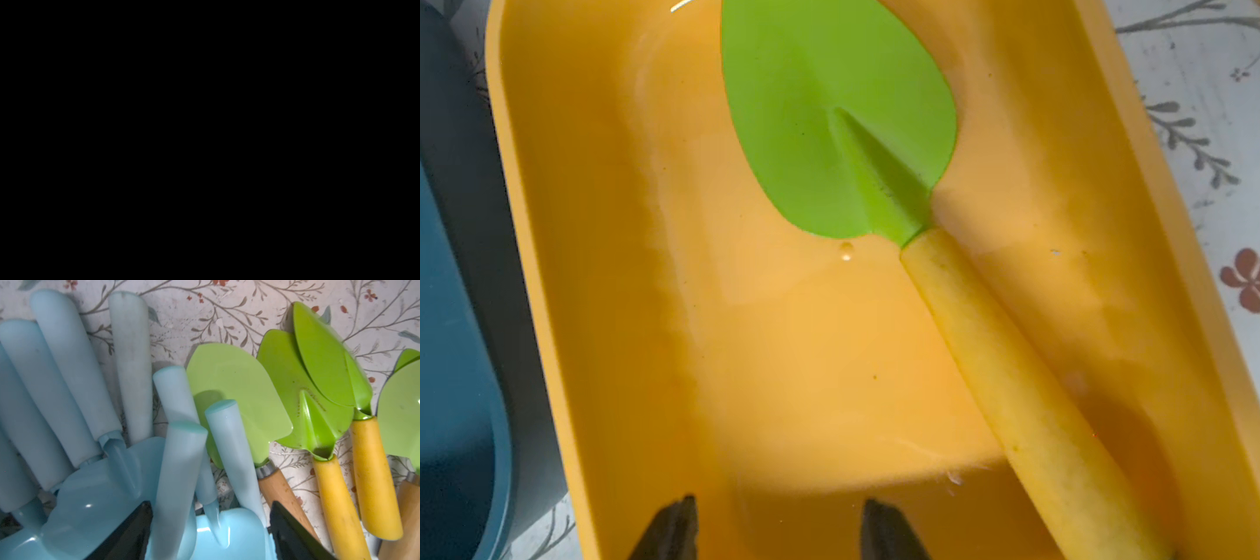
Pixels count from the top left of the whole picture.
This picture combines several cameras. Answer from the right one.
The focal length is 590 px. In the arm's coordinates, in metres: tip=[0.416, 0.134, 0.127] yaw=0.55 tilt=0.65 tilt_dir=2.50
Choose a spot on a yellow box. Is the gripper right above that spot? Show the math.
Yellow box: at (590, 252)
Where the gripper would land: (876, 408)
Gap right in the picture: about -0.088 m
Gap up in the picture: about 0.048 m
Picture right, in the arm's axes = (cos(yaw), sin(yaw)) = (cos(0.55), sin(0.55)) = (0.853, 0.523)
Picture up, in the arm's axes = (-sin(yaw), cos(yaw)) = (-0.523, 0.853)
Move = gap right * picture right + gap up * picture up = -0.088 * (0.853, 0.523) + 0.048 * (-0.523, 0.853) = (-0.100, -0.005) m
Target = tip + move = (0.416, 0.134) + (-0.100, -0.005) = (0.316, 0.129) m
Length of the move = sqrt((-0.100)^2 + (-0.005)^2) = 0.100 m
Lined up (within 0.02 m)? 0.100 >= 0.02, so no
